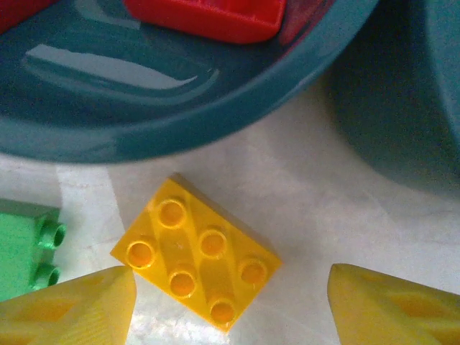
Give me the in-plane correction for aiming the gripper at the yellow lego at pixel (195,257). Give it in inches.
Left 0.5 inches, up 0.0 inches
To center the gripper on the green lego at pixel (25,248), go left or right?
Left
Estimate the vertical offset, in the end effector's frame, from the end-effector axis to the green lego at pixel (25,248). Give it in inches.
Up 0.4 inches
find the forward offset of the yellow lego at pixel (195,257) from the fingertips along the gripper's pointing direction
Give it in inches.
0.4 inches
